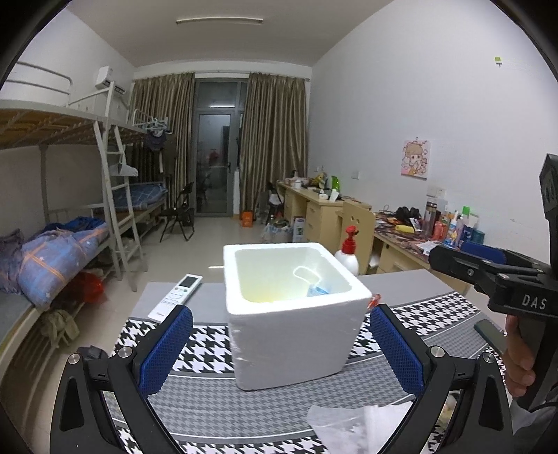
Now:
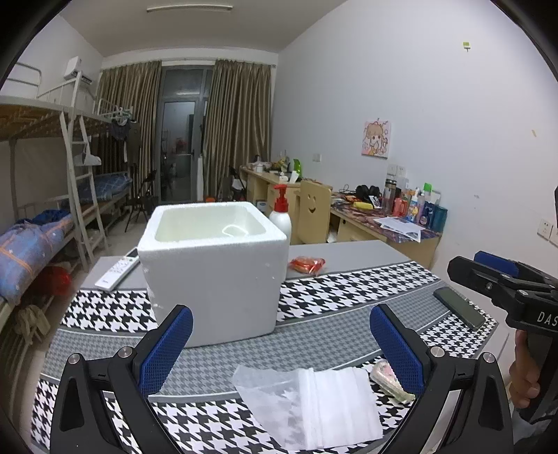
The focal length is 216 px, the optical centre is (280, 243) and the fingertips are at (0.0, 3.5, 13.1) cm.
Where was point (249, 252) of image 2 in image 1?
[338, 311]
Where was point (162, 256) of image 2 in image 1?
[257, 319]
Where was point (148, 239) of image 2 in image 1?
[235, 296]
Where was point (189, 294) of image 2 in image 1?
[274, 347]
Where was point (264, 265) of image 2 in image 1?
[349, 320]
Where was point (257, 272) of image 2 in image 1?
[342, 326]
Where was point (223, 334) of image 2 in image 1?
[295, 375]
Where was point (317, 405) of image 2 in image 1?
[380, 436]
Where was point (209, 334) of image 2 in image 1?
[284, 377]
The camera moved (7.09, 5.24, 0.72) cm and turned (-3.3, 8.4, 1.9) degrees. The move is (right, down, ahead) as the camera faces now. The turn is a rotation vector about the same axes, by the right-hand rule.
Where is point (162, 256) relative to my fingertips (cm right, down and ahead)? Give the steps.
In image 1: (257, 319)
Lens distortion: too large to triangulate
Estimated depth ≈ 19.9 cm
Right of the camera ≈ -12.2 cm
Down from the camera ≈ 1.4 cm
From the fingertips = (right, down, depth) - fingertips = (-12.2, 1.4, 19.9) - (0.0, 3.5, 13.1) = (-12.2, -2.1, 6.8) cm
Between the fingers? no
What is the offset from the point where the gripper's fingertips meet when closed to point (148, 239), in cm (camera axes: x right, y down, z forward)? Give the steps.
In image 1: (235, 296)
Lens distortion: too large to triangulate
Estimated depth ≈ 21.3 cm
Right of the camera ≈ -15.1 cm
Down from the camera ≈ -0.5 cm
From the fingertips = (right, down, depth) - fingertips = (-15.1, -0.5, 21.3) - (0.0, 3.5, 13.1) = (-15.1, -4.0, 8.2) cm
Between the fingers? no
